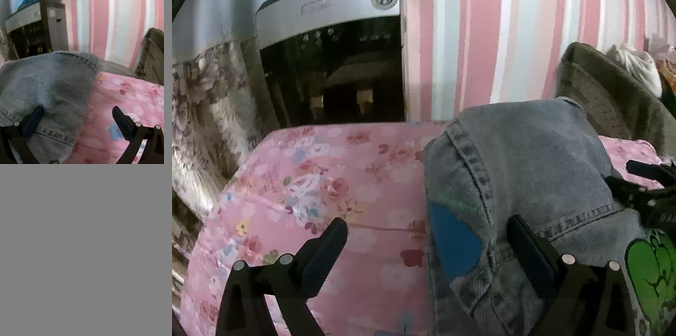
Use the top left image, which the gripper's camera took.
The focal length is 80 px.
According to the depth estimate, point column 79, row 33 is 59.3 centimeters from the camera.
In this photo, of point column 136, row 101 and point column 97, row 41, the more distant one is point column 97, row 41.
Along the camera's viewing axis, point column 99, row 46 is 62.9 centimeters out.
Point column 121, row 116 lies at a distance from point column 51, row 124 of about 8.2 centimeters.
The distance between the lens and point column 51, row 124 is 8.6 centimeters.
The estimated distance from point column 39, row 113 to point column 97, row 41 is 65.5 centimeters.
